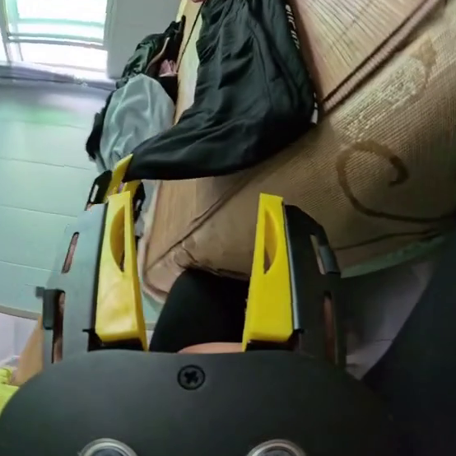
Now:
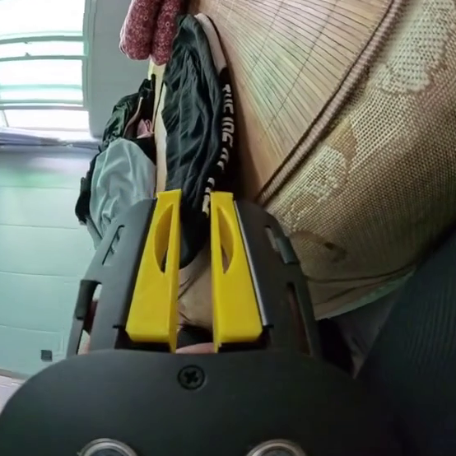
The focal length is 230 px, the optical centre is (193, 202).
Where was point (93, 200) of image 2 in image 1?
[104, 137]
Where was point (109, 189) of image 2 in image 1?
[122, 127]
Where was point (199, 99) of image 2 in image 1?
[251, 19]
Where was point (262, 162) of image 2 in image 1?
[328, 72]
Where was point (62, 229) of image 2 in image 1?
[68, 167]
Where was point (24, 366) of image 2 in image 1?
[18, 302]
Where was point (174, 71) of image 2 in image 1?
[216, 3]
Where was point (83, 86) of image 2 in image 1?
[105, 23]
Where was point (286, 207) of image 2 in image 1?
[353, 115]
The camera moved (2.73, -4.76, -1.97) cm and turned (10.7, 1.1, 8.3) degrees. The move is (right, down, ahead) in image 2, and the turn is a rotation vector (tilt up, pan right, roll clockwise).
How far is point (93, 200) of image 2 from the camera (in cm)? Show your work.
In image 1: (104, 137)
Lens distortion: too large to triangulate
Estimated depth ≈ 108.9 cm
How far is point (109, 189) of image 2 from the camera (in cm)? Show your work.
In image 1: (122, 127)
Lens distortion: small
With the camera's turn undone = (122, 127) rotated by (-10.7, -1.1, -8.3) degrees = (113, 183)
Parallax in y = 183 - 189 = -6 px, too small to triangulate
Estimated depth ≈ 102.1 cm
